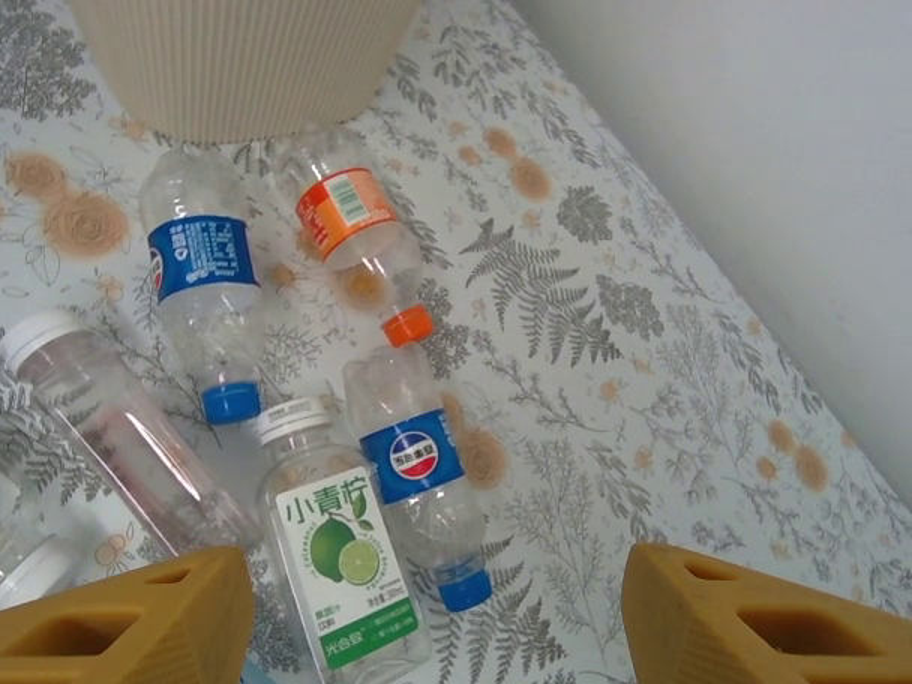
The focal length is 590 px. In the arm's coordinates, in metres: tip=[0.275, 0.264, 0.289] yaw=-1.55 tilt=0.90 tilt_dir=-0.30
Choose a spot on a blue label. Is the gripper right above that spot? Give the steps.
Blue label: pixel (197, 251)
Going straight down, the gripper lands at: (258, 588)
Gap right in the picture ≈ -0.054 m
Gap up in the picture ≈ 0.171 m
Picture right, in the arm's axes = (cos(yaw), sin(yaw)) = (cos(-1.55), sin(-1.55)) = (0.021, -1.000)
Picture up, in the arm's axes = (-sin(yaw), cos(yaw)) = (1.000, 0.021)
Move = gap right × picture right + gap up × picture up = -0.054 × (0.021, -1.000) + 0.171 × (1.000, 0.021) = (0.170, 0.058) m
Target = tip + move = (0.275, 0.264) + (0.170, 0.058) = (0.445, 0.322) m
Distance to move = √(0.170² + 0.058²) = 0.180 m
Lined up (within 0.02 m)? 0.180 ≥ 0.02, so no
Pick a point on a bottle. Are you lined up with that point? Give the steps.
Bottle: pixel (194, 201)
Going straight down, the gripper lands at: (258, 588)
Gap right in the picture ≈ -0.061 m
Gap up in the picture ≈ 0.202 m
Picture right, in the arm's axes = (cos(yaw), sin(yaw)) = (cos(-1.55), sin(-1.55)) = (0.021, -1.000)
Picture up, in the arm's axes = (-sin(yaw), cos(yaw)) = (1.000, 0.021)
Move = gap right × picture right + gap up × picture up = -0.061 × (0.021, -1.000) + 0.202 × (1.000, 0.021) = (0.201, 0.065) m
Target = tip + move = (0.275, 0.264) + (0.201, 0.065) = (0.476, 0.329) m
Distance to move = √(0.201² + 0.065²) = 0.211 m
Lined up (within 0.02 m)? 0.211 ≥ 0.02, so no
